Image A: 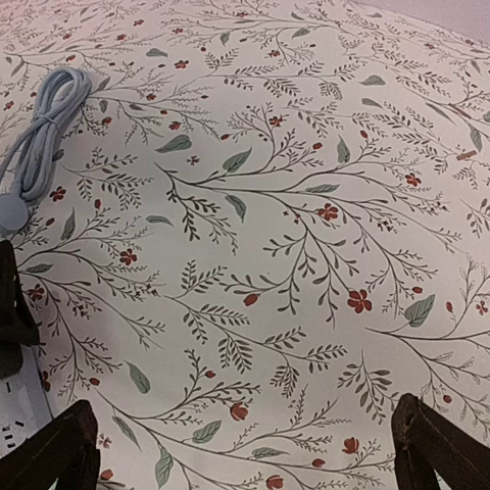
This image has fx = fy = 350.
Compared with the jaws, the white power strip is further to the left in the image.
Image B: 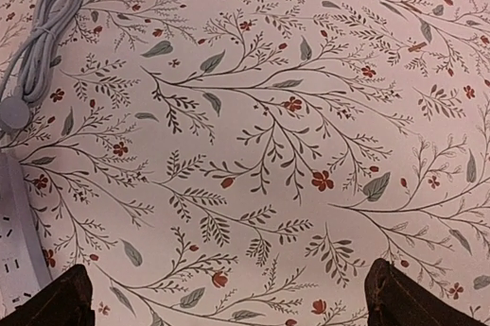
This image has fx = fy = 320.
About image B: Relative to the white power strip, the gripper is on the right.
